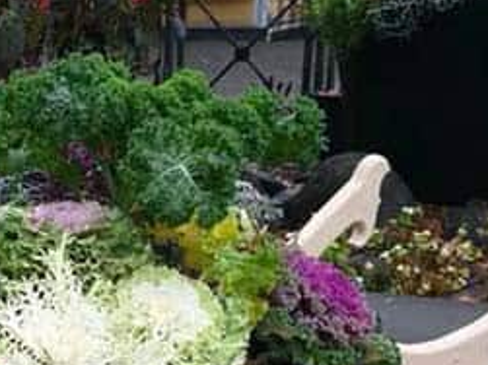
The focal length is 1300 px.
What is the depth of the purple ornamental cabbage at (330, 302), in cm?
197.1
